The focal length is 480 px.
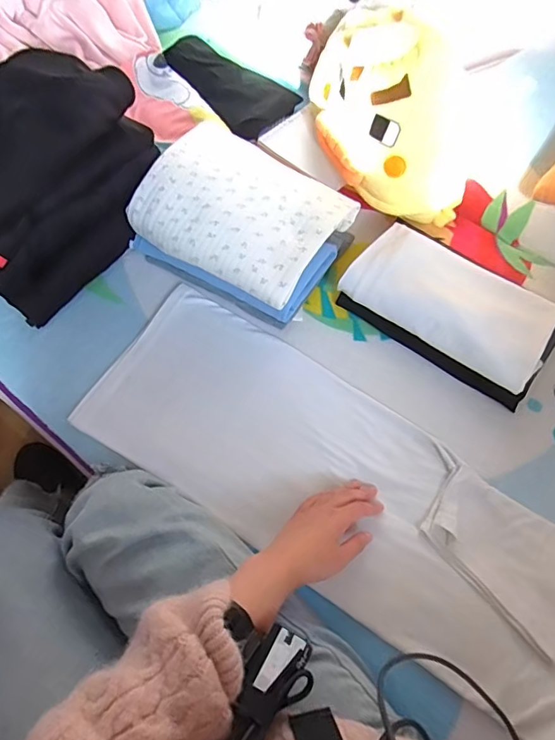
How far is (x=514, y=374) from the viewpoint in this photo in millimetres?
597

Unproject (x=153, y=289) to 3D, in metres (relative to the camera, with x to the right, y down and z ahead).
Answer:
(-0.177, -0.116, 0.695)

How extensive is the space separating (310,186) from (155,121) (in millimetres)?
351

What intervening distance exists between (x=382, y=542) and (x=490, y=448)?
186mm

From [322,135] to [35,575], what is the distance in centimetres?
67.9

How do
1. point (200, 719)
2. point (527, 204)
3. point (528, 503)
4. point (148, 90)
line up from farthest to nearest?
point (148, 90) → point (527, 204) → point (528, 503) → point (200, 719)

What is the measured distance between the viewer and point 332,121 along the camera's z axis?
702mm

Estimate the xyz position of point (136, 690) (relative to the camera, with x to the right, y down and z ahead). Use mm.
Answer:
(-95, 216, 326)

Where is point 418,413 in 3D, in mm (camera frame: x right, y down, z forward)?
(180, 56, 622)

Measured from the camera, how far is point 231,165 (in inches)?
25.90

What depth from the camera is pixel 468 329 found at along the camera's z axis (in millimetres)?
620

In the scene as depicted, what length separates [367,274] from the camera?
66.0 cm

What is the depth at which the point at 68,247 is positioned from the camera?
2.080 ft

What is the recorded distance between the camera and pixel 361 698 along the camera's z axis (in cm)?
42.7

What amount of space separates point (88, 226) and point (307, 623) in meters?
0.544

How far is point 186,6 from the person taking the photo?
98.6 centimetres

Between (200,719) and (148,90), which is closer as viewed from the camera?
(200,719)

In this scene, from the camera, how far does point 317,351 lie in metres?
0.653

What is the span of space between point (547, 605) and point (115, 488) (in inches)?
18.42

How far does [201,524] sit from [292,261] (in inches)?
12.89

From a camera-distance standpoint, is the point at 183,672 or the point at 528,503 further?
the point at 528,503

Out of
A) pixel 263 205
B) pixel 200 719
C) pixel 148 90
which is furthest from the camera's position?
pixel 148 90

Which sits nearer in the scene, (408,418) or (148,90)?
(408,418)
